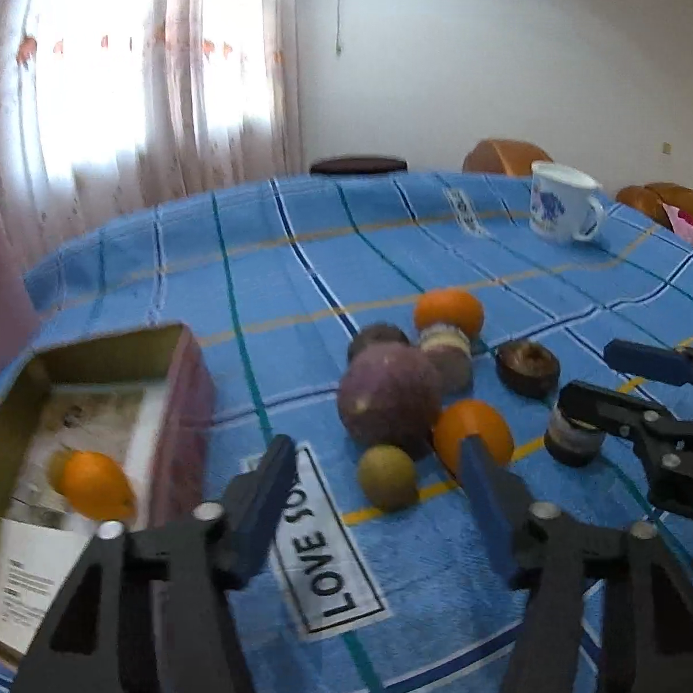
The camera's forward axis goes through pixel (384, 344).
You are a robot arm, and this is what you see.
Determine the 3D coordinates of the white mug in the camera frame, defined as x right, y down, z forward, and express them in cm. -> (24.5, -19.3, 38.3)
